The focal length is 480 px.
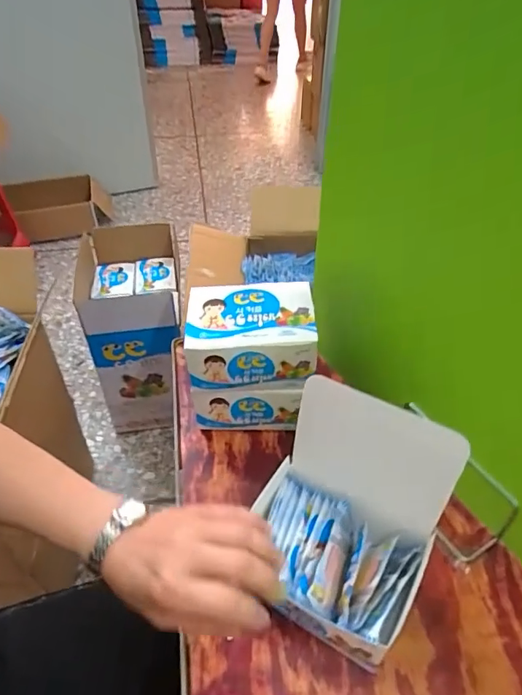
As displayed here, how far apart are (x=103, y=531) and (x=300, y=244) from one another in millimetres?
846

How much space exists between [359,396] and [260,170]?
2053 millimetres

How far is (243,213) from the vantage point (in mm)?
2113

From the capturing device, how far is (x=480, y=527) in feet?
1.69

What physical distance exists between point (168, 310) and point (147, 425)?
0.40 meters

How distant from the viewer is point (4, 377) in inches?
31.00

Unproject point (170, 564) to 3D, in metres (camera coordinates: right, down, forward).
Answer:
(-0.061, 0.147, 0.329)

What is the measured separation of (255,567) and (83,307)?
864mm

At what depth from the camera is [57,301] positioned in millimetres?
1699

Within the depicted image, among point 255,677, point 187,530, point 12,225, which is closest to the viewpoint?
point 187,530

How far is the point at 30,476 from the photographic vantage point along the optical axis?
1.221 feet

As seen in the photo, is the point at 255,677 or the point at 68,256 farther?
the point at 68,256

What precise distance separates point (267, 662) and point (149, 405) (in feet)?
2.92

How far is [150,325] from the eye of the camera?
109.8 cm

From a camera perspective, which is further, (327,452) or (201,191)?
(201,191)

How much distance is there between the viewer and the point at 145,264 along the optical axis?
126.1cm

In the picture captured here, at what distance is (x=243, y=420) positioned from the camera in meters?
0.59

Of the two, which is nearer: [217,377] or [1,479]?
[1,479]

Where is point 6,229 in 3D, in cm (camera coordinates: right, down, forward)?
(-101.1, -47.1, 189.8)

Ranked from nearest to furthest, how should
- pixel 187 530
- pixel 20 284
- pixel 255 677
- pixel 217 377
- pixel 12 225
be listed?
1. pixel 187 530
2. pixel 255 677
3. pixel 217 377
4. pixel 20 284
5. pixel 12 225

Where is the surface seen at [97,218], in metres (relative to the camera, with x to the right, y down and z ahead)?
(-0.704, -0.557, 2.065)

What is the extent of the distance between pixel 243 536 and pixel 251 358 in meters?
0.20

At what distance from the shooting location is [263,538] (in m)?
0.36
